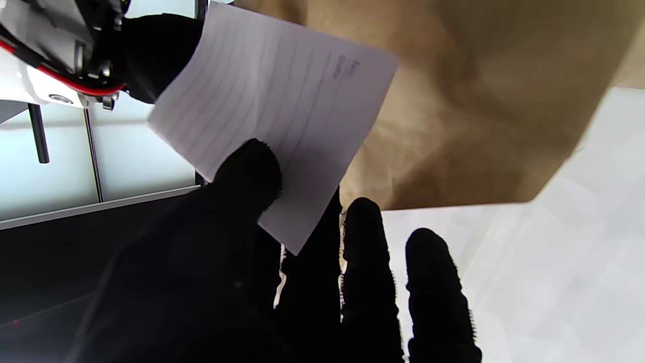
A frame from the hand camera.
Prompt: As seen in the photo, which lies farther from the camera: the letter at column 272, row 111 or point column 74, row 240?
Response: Probably point column 74, row 240.

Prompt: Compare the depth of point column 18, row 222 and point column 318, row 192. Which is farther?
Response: Point column 18, row 222 is farther.

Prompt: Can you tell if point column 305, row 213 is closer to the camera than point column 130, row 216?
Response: yes

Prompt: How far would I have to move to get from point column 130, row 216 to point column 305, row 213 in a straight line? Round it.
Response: Looks like 3.7m.

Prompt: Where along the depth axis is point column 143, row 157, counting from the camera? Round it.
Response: Roughly 3.1m.

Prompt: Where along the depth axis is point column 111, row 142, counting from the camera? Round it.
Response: It's about 2.8m away.

